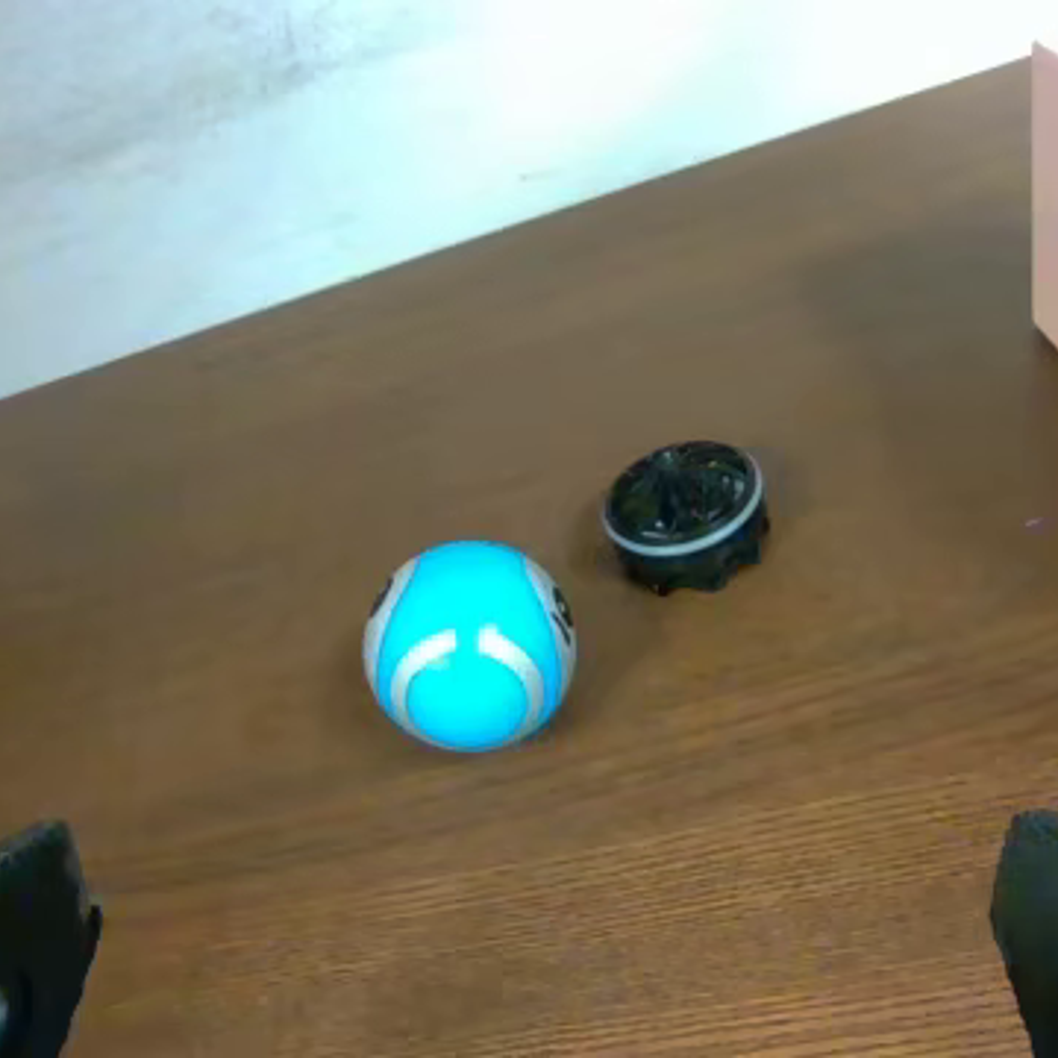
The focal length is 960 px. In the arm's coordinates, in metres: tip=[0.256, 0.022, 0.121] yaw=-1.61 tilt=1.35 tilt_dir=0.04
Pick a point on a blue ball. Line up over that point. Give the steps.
Blue ball: pixel (468, 648)
Going straight down, the gripper lands: below the picture
Gap right in the picture ≈ -0.051 m
Gap up in the picture ≈ 0.121 m
Picture right, in the arm's axes = (cos(yaw), sin(yaw)) = (cos(-1.61), sin(-1.61)) = (-0.039, -0.999)
Picture up, in the arm's axes = (-sin(yaw), cos(yaw)) = (0.999, -0.039)
Move = gap right × picture right + gap up × picture up = -0.051 × (-0.039, -0.999) + 0.121 × (0.999, -0.039) = (0.123, 0.046) m
Target = tip + move = (0.256, 0.022) + (0.123, 0.046) = (0.379, 0.068) m
Length of the move = √(0.123² + 0.046²) = 0.131 m
Already lined up (within 0.02 m)? 0.131 ≥ 0.02, so no
